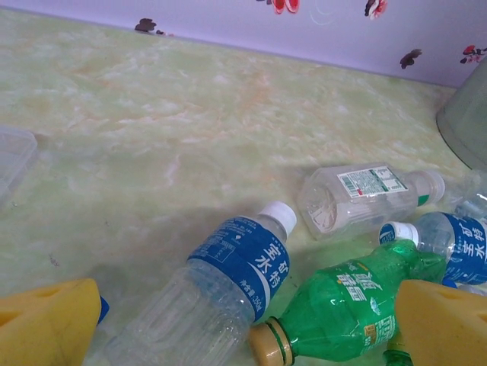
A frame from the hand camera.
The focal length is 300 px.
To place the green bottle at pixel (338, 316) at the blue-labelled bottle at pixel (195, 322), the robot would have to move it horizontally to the left in the image.
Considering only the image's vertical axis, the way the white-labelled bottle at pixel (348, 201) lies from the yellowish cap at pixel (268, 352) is up.
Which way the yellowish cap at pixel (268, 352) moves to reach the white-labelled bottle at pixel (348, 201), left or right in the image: right.
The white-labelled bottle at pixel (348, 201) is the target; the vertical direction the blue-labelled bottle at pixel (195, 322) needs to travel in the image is up.
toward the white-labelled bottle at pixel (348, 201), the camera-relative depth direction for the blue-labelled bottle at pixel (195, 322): farther
